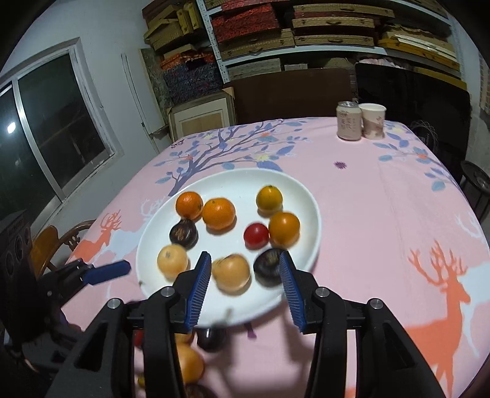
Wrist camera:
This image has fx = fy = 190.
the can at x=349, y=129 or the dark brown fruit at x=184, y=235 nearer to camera The dark brown fruit is the nearer one.
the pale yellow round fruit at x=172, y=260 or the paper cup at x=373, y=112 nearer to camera The pale yellow round fruit is the nearer one.
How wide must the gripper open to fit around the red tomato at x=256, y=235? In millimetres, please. Best guess: 30 millimetres.
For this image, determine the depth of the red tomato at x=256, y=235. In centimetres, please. Looks like 22.1 centimetres.
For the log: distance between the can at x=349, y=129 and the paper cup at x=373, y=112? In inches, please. I'd say 3.1 inches.
